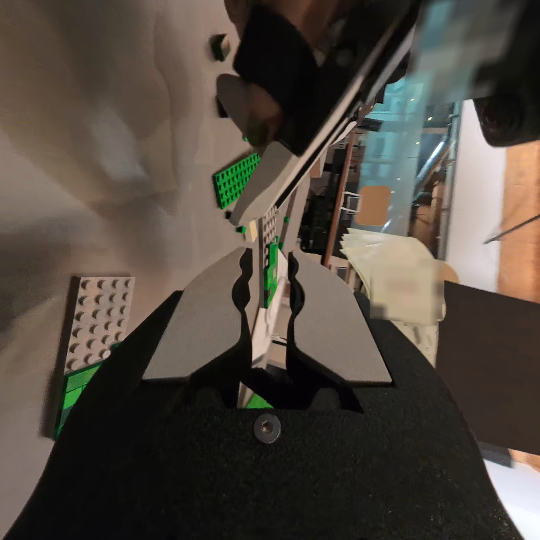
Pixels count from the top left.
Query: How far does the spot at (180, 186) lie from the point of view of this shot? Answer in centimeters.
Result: Roughly 17.0 cm from the viewpoint.
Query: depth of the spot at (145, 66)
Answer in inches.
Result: Depth: 4.9 in.
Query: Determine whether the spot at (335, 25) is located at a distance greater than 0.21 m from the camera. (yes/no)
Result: no
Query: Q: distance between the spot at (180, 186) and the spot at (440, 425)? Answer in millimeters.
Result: It's about 185 mm.
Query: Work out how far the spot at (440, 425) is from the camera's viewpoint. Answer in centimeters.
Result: 5.4 cm or so.
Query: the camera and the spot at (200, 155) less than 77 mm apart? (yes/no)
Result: no
